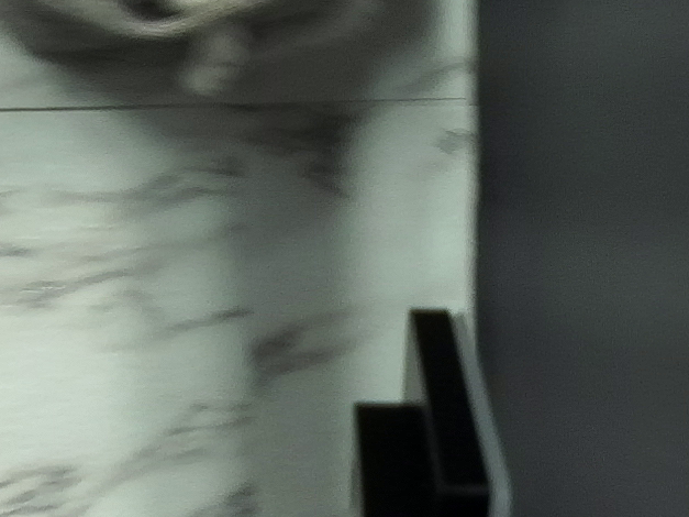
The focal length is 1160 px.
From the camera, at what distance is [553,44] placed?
2.135 ft

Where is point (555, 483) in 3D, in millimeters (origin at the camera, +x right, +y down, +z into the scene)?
(126, 135, 691)

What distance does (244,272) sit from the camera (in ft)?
1.976

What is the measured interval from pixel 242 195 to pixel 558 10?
0.665ft

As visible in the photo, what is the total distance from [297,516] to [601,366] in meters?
0.190

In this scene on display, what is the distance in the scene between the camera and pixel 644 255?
2.038 ft

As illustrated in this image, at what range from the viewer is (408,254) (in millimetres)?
663

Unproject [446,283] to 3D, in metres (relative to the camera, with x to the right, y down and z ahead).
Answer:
(0.060, 0.015, 0.682)

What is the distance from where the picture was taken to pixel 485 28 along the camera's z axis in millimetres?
682

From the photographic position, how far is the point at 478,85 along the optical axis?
683 millimetres

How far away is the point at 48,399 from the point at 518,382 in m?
0.293

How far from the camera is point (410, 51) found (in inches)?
25.59

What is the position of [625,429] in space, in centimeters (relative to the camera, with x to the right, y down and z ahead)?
(15.6, 9.5, 64.4)

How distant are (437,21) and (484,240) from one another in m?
0.132

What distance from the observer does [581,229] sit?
2.140ft

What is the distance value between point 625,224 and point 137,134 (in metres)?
0.262

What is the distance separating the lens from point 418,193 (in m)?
0.664

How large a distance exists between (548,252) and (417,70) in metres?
0.128
